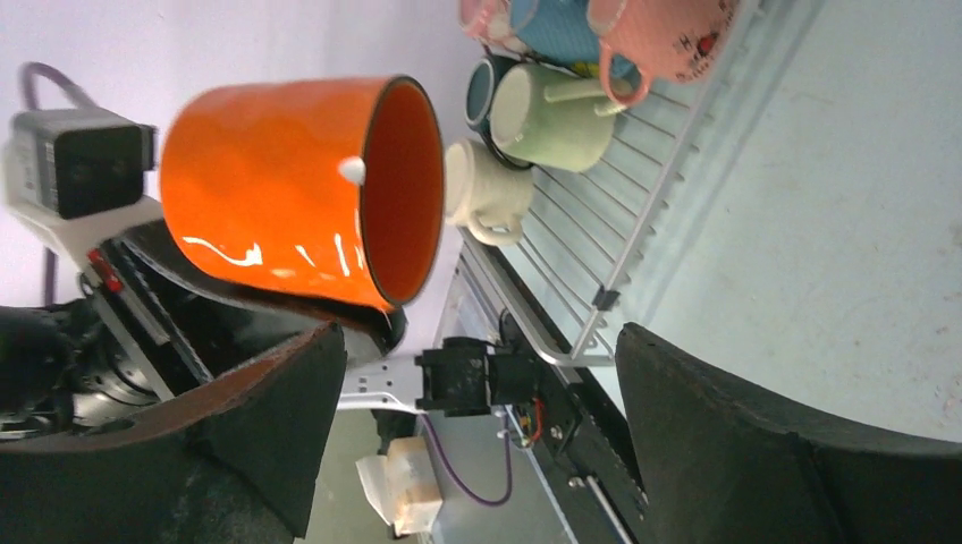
the orange cup @ column 302, row 163 lateral offset: Left 6.1 cm
the rack @ column 599, row 214 side relative to gripper (left/right): Right
